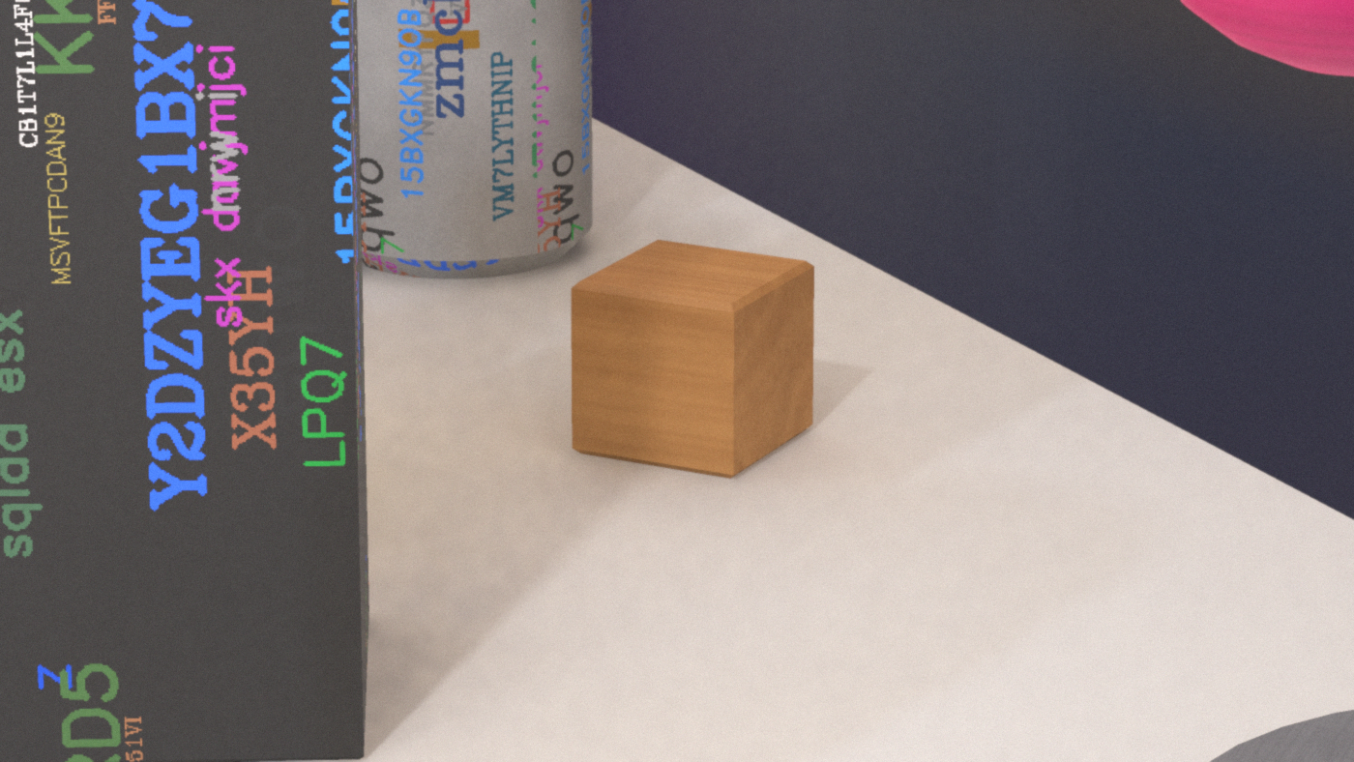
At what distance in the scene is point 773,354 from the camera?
0.95 metres

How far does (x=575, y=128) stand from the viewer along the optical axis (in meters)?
1.08

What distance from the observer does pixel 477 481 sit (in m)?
0.94

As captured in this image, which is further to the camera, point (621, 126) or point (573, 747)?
point (621, 126)

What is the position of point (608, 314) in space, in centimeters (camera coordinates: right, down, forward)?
(-1.4, -1.3, 94.6)

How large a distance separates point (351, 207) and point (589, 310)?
0.18m

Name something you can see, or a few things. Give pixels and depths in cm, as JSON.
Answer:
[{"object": "cube", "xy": [692, 358], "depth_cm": 94.0}]

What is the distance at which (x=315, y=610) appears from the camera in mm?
795

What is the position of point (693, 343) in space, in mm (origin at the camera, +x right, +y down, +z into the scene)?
(3, -7, 939)

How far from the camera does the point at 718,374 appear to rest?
0.94 metres

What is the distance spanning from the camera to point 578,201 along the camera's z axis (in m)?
1.09

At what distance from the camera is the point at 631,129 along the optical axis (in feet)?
4.87

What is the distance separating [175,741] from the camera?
2.627 feet

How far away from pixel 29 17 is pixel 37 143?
2.1cm

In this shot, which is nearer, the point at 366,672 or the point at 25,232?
the point at 25,232

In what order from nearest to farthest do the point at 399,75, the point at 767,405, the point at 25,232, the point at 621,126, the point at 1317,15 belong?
the point at 1317,15, the point at 25,232, the point at 767,405, the point at 399,75, the point at 621,126

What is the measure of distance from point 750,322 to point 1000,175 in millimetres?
345

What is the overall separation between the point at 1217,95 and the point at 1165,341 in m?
0.07
